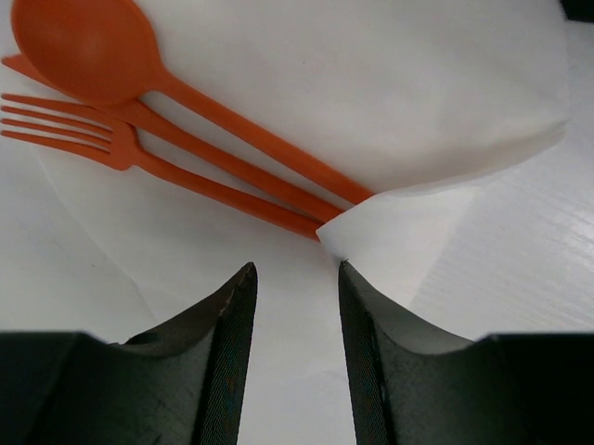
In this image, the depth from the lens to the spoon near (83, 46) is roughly 12 centimeters.
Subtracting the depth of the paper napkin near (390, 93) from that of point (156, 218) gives 3 centimeters.
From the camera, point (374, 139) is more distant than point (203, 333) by 6 centimeters.
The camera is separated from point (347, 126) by 14 centimeters.
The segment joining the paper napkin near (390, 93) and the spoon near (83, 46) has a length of 11 centimeters.
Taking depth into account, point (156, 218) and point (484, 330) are 17 centimeters apart.
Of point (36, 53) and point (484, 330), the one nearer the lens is point (36, 53).
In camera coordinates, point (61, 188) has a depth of 16 centimeters.
